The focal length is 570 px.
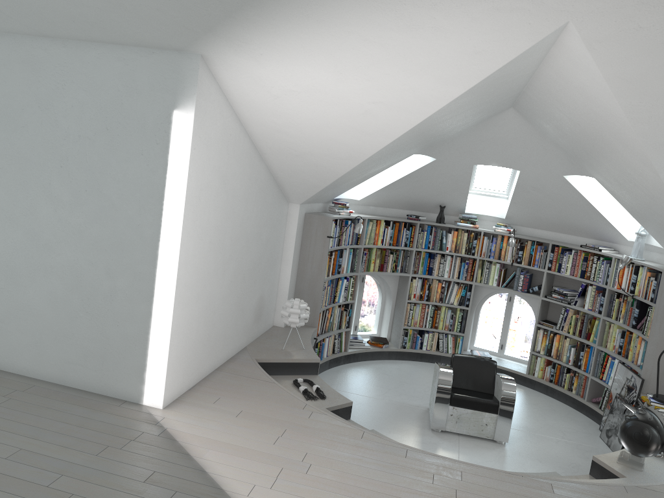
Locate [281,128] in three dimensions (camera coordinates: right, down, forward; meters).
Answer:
(-0.43, -0.87, 4.86)

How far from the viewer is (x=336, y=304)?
748cm

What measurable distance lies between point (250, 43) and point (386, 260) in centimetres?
484

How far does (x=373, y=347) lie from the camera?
8.23m

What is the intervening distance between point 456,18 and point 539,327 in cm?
590

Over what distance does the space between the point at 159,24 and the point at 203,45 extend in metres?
0.31

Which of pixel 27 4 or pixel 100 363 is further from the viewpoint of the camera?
pixel 100 363

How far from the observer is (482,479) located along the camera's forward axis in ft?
12.9

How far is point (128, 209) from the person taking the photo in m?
4.23

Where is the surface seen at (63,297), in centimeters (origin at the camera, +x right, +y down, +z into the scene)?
(-206, 50, 441)

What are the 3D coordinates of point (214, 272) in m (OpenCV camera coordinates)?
(-0.99, 0.34, 4.86)

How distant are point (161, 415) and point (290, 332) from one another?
2.58 m

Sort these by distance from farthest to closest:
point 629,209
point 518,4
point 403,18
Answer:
point 629,209, point 403,18, point 518,4

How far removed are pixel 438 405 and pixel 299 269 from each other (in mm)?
2241

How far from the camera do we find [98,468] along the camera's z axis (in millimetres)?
3430

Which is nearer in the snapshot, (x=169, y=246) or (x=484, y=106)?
(x=169, y=246)

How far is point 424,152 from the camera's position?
6.76 meters

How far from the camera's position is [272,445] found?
3995 mm

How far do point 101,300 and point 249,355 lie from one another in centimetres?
179

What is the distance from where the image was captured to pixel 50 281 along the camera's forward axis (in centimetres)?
443

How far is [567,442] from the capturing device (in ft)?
20.9

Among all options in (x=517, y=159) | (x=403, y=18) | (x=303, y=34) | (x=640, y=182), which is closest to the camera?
(x=403, y=18)

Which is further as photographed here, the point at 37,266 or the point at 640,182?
the point at 640,182
